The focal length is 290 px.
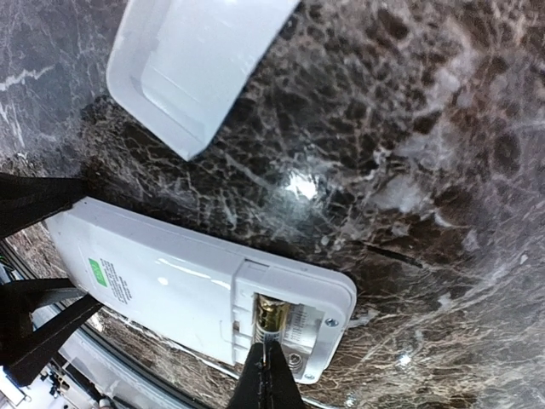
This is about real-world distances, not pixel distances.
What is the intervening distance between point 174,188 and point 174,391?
0.233 metres

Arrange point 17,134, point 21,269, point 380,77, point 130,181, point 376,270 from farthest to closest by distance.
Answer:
point 21,269 > point 17,134 > point 130,181 > point 376,270 > point 380,77

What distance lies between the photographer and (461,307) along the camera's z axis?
7.4 centimetres

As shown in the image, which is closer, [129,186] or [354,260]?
[354,260]

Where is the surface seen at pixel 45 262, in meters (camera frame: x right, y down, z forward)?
(-0.200, 0.052, 0.211)

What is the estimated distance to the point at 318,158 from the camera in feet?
0.232

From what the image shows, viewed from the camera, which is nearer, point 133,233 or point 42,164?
point 133,233

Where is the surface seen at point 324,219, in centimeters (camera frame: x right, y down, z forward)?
(1.6, 0.4, 7.9)

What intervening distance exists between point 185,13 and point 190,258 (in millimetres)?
70

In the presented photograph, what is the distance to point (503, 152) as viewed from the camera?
0.051 m

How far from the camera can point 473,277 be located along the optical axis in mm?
68

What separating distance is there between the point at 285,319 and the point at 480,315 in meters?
0.066

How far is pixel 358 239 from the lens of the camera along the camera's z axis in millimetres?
77

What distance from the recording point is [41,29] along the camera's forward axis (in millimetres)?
84

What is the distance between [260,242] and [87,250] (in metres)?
0.075

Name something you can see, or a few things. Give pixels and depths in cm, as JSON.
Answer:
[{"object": "small screw", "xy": [328, 322], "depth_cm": 8.2}]

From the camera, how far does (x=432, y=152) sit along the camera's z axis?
0.192 feet

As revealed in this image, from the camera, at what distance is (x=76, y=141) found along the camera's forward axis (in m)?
0.106
